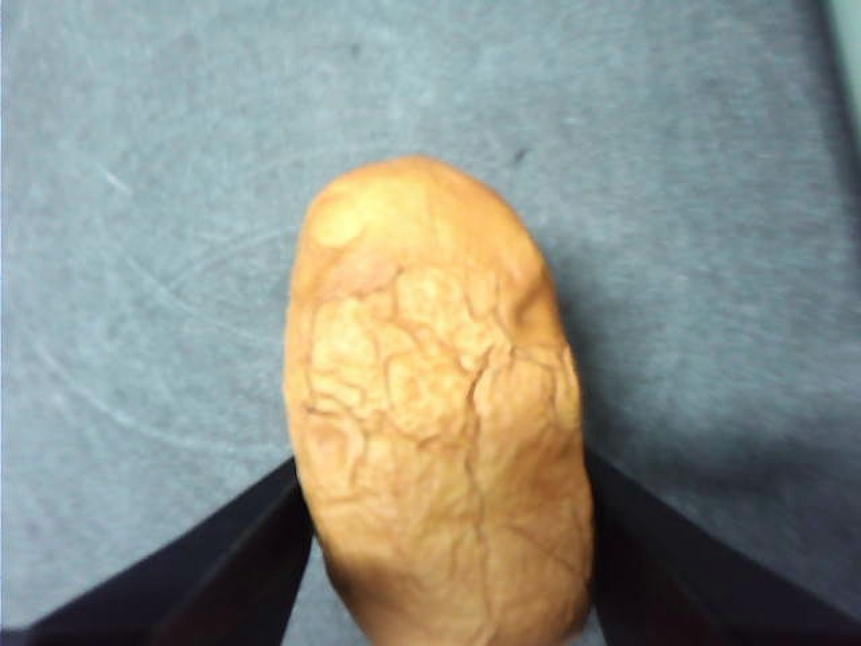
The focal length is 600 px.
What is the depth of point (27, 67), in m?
0.158
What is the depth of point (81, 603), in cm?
7.2
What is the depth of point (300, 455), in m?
0.100
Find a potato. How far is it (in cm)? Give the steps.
Pixel: (432, 390)
Endpoints: (289, 421), (579, 389)
Apparent span = √((579 − 289)² + (421 − 389)²) = 292 px
Actual span ≈ 4.8 cm
Depth = focal length × actual span ÷ apparent span = 600 × 4.8 ÷ 292 = 9.9 cm
